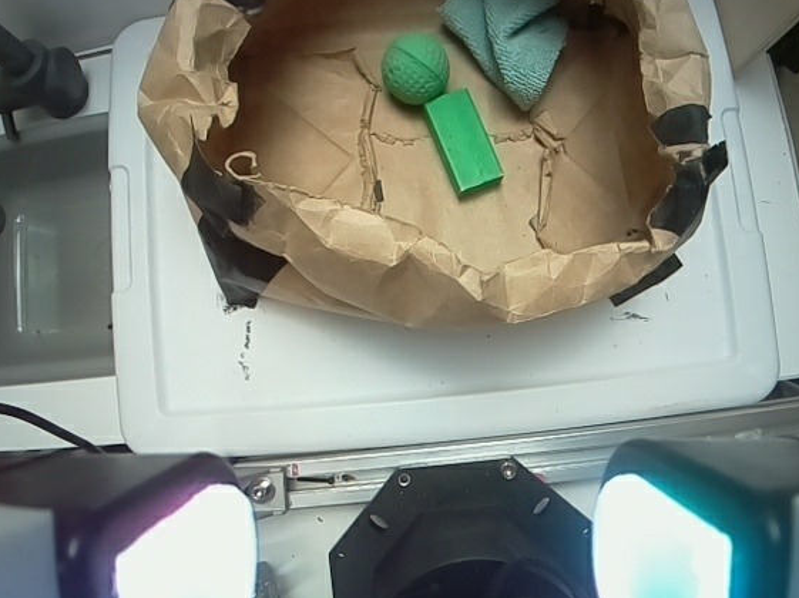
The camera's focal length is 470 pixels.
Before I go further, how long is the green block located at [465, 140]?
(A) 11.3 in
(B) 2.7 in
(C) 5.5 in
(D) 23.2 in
B
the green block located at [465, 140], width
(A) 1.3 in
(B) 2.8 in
A
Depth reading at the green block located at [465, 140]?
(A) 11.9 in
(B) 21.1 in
A
